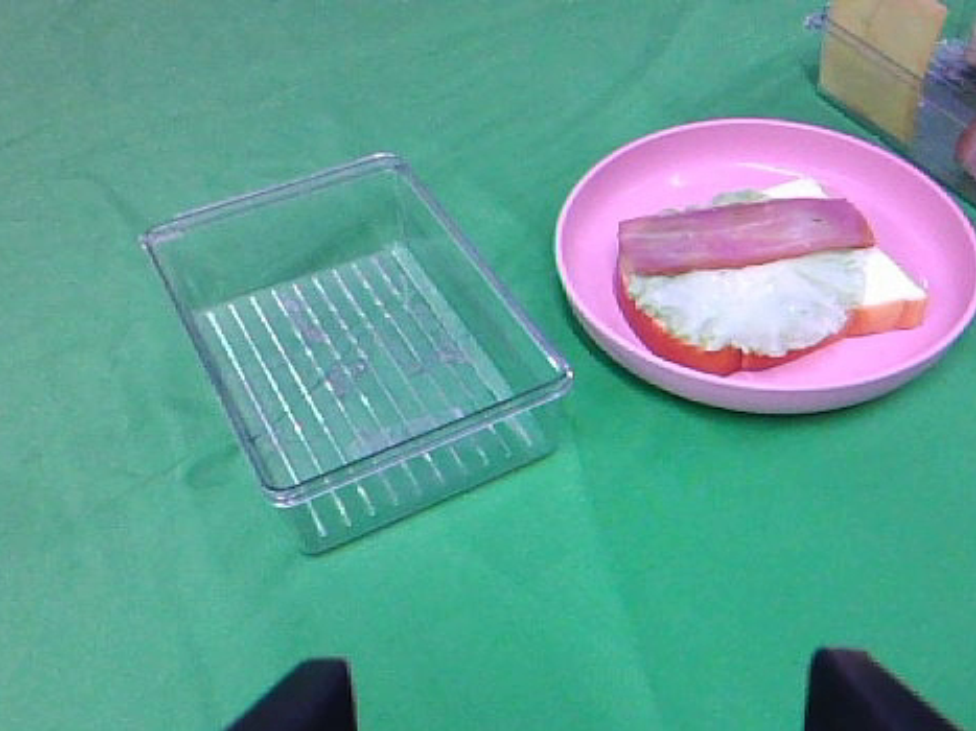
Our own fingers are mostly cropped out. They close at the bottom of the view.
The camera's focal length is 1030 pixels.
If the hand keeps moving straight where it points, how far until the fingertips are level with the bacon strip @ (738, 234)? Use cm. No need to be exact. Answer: about 42 cm
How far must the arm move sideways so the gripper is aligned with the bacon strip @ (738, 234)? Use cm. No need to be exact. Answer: right by 9 cm
